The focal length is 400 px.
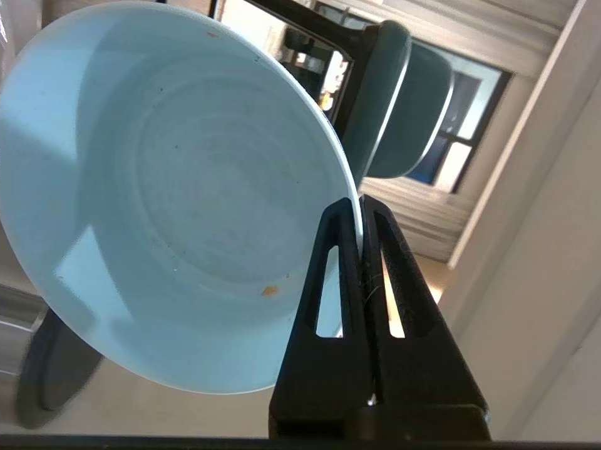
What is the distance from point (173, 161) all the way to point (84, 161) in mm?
32

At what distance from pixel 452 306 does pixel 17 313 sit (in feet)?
2.045

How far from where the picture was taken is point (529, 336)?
497 mm

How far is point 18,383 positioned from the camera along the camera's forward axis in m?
0.370

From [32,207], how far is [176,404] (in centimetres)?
48.1

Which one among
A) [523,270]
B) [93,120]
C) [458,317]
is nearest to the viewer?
[93,120]

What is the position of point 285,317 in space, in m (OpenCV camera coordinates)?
(-0.006, 0.039, 0.170)

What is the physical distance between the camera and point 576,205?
1.572 ft

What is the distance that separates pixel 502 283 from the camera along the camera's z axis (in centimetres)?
59.3

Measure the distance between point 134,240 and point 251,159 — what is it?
63 mm

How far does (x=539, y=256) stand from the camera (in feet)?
1.721

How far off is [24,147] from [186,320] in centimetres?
8.7

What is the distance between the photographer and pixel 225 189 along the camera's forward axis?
16.7 cm

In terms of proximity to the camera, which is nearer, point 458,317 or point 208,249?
point 208,249

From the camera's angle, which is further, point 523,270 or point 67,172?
point 523,270

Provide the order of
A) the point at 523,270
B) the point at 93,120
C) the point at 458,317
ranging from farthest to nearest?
the point at 458,317
the point at 523,270
the point at 93,120

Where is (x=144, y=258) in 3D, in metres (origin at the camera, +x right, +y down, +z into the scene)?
(-0.067, 0.014, 0.176)

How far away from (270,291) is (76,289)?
75 millimetres

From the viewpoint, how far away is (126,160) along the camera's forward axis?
0.166m

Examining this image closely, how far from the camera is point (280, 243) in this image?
17.2cm

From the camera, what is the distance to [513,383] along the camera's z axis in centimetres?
50.5

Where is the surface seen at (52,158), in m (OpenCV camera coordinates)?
(-0.088, -0.024, 0.147)
